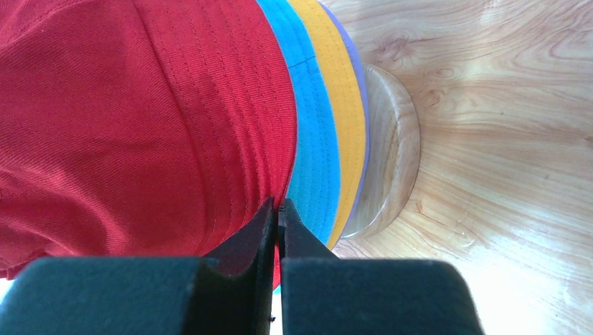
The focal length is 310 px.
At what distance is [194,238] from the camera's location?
134mm

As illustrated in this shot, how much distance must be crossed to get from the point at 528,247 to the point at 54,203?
21.8 centimetres

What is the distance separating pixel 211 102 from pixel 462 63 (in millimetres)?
161

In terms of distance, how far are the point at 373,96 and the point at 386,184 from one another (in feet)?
0.223

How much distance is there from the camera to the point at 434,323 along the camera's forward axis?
3.0cm

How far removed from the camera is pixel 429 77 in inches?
8.48

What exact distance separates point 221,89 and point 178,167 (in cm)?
3.6

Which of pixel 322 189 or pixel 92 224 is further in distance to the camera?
pixel 322 189

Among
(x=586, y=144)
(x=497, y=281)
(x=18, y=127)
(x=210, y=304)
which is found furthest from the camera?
(x=497, y=281)

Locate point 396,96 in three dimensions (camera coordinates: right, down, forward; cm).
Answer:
(7.3, -5.2, 22.5)

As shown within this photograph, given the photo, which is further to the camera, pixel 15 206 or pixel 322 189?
pixel 322 189

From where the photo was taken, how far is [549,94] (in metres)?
0.155

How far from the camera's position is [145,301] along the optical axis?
0.031 meters

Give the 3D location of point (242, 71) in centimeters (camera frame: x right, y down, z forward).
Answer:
(-2.2, -3.9, 12.6)

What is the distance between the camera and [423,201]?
215 mm

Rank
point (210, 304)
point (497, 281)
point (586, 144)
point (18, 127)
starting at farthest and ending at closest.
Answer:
point (497, 281) → point (586, 144) → point (18, 127) → point (210, 304)

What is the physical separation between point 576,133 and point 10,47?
0.780 ft

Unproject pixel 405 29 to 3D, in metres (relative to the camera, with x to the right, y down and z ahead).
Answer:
(0.083, -0.106, 0.234)

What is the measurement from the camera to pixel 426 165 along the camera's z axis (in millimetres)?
214

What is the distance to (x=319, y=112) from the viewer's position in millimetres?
147

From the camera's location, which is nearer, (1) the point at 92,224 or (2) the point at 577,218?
(1) the point at 92,224

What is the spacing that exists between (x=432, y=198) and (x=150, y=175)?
174 millimetres

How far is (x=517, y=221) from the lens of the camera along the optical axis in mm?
165
